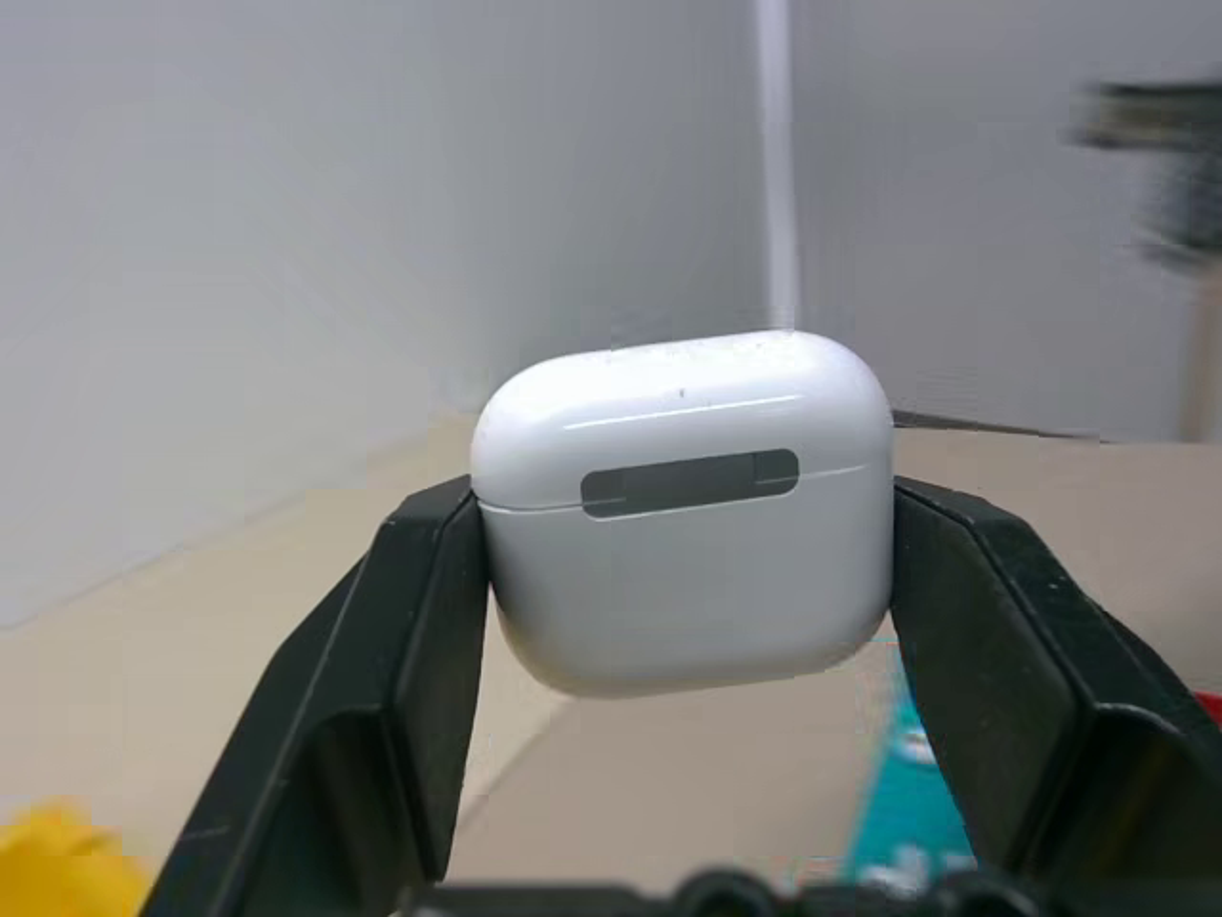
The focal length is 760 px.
Looking at the picture, what's the actual width of the white case? I need it in millimeters. A rough figure will do. Just the number. -> 47
